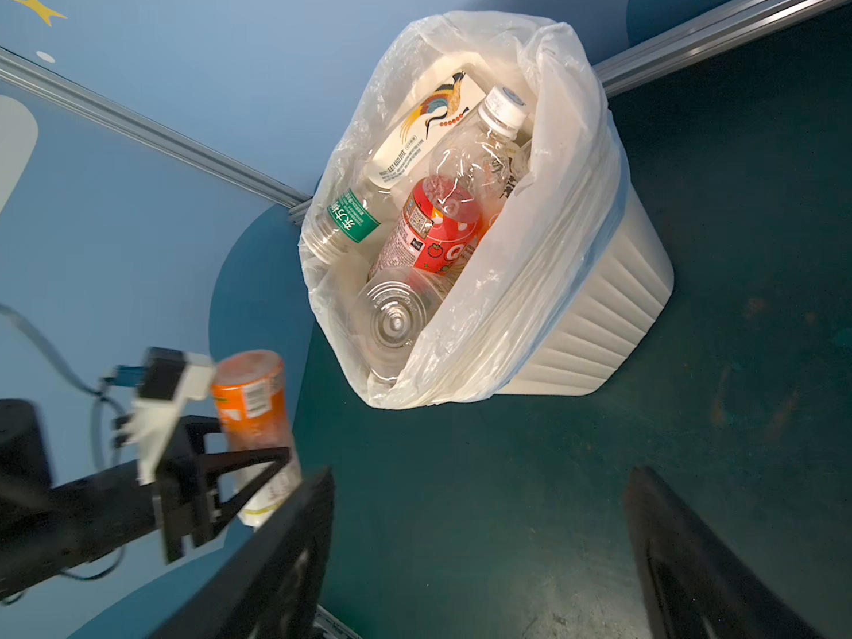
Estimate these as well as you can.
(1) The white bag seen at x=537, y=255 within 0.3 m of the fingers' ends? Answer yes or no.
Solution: Yes
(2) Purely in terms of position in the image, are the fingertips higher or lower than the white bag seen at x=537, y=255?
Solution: Lower
